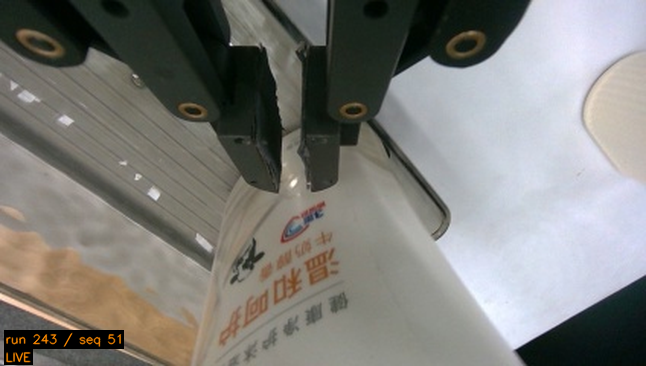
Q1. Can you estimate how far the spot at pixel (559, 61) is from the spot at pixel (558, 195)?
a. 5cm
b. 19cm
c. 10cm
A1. c. 10cm

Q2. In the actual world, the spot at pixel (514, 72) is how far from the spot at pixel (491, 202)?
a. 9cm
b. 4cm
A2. a. 9cm

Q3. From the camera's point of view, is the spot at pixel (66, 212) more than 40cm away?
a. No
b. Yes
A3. a. No

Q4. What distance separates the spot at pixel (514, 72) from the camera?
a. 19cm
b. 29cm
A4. a. 19cm

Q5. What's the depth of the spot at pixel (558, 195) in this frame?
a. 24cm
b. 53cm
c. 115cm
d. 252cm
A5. a. 24cm

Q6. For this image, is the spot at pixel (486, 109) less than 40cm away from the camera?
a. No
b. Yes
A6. b. Yes

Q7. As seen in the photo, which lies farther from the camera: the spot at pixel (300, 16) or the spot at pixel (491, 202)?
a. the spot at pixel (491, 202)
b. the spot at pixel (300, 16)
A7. a. the spot at pixel (491, 202)

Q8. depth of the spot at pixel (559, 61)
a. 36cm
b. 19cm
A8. b. 19cm

